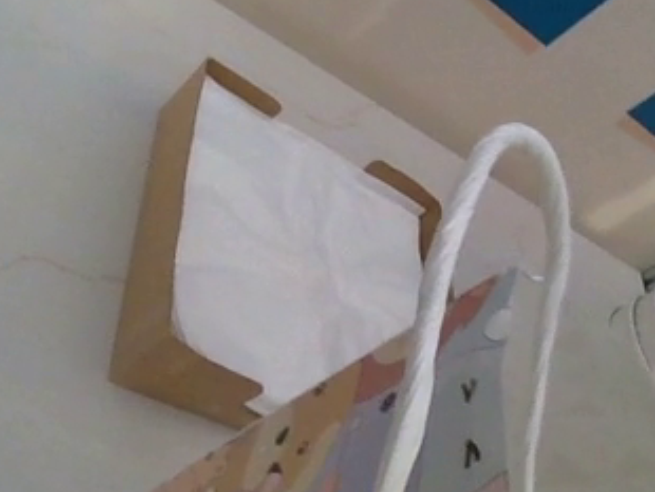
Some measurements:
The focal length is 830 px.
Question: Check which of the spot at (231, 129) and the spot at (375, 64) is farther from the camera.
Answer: The farther one is the spot at (375, 64).

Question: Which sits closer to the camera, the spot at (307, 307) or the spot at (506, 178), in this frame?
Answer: The nearer one is the spot at (307, 307).

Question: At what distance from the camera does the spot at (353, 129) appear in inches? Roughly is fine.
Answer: It's 27 inches away.

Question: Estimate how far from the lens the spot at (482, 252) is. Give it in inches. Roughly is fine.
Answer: Roughly 29 inches from the viewpoint.

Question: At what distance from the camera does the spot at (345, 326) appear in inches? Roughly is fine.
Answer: About 20 inches.

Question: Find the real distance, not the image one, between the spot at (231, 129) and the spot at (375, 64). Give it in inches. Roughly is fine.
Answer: roughly 10 inches

